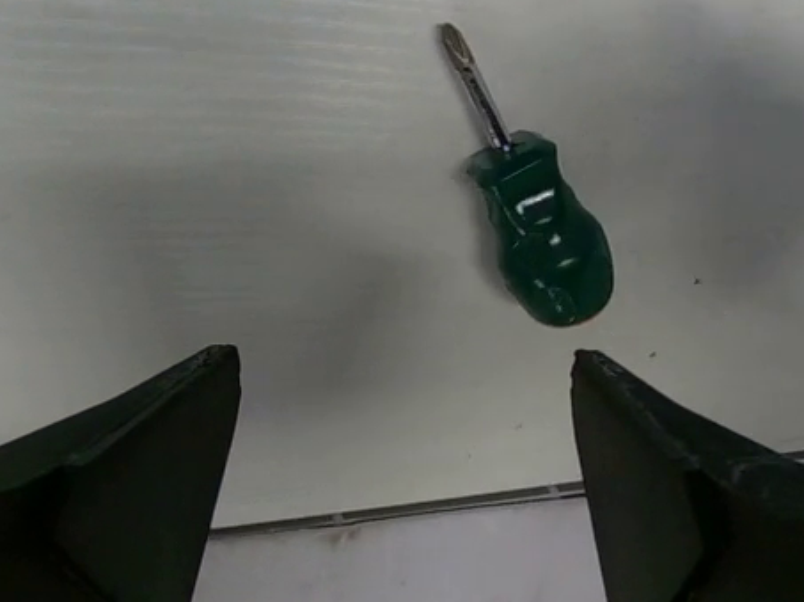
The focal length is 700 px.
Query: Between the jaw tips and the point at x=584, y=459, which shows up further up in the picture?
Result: The jaw tips
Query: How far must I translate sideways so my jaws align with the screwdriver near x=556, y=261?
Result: Right 4.3 centimeters
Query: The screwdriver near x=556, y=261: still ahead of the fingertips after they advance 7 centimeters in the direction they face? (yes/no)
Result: No
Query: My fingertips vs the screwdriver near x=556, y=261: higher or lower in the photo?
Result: Lower
